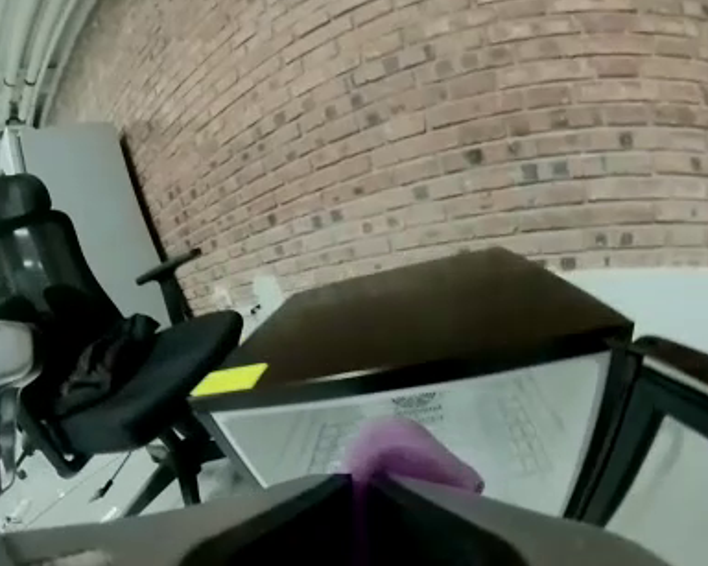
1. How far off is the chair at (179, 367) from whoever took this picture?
About 502 millimeters
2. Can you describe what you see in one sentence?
A soft-looking pinkish-purple item is at my gripper in front of a dark box-shaped unit with a pale front, with a black office chair to the left and a brick wall behind.
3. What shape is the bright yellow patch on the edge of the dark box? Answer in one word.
Rectangular
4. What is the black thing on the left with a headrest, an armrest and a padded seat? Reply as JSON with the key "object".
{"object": "office chair"}
